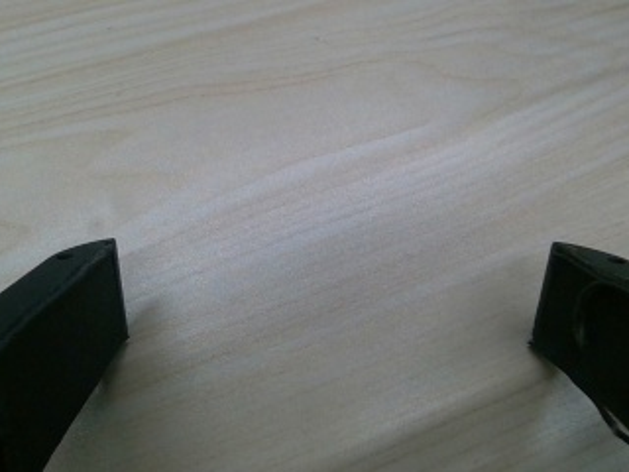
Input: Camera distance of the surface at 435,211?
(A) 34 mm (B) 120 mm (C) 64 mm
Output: B
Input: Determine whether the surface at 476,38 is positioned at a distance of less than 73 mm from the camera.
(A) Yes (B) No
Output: B
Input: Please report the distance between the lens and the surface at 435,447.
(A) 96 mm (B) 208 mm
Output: A
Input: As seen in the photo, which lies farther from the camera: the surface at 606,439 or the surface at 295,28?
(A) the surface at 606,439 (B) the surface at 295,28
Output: B
